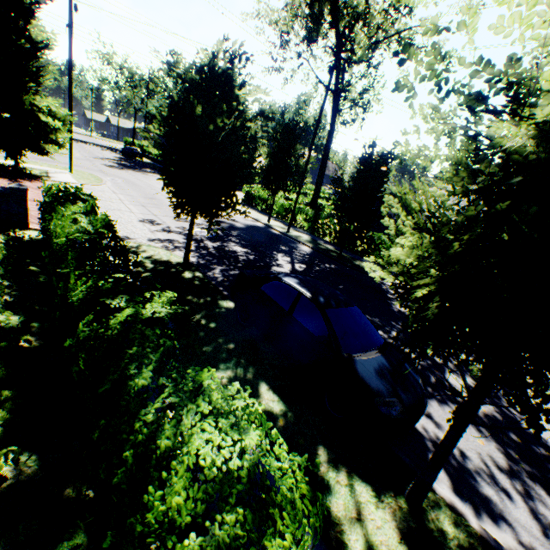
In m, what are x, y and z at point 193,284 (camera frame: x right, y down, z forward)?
(-2.45, 0.30, 8.30)

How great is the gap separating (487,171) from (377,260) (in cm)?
1627

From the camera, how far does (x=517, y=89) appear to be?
2049 mm

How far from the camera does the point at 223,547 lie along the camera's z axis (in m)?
1.69

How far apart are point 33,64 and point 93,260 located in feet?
59.5

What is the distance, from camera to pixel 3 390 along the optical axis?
3.35m

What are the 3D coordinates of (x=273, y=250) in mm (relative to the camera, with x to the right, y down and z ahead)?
(-68, -1297, 14562)

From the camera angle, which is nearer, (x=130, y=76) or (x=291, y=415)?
(x=291, y=415)

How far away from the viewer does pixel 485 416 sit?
6211 mm

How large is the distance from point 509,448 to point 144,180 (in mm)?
29179

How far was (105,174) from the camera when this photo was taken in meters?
23.2

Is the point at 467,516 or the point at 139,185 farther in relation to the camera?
the point at 139,185

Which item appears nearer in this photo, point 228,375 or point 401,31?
point 228,375

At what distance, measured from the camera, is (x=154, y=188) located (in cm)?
2286

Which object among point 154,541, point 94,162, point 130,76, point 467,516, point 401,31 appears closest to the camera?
point 154,541

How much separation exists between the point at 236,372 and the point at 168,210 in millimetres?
14265

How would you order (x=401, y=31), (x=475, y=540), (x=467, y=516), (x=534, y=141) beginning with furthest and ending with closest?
(x=401, y=31), (x=467, y=516), (x=475, y=540), (x=534, y=141)

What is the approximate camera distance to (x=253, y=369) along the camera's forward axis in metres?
5.52

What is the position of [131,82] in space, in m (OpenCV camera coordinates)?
(-30.23, -40.57, 58.09)

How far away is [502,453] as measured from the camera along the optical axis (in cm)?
530

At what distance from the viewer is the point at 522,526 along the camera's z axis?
406 centimetres

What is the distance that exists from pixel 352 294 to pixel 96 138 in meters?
80.9

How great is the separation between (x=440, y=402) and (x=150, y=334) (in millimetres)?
6412
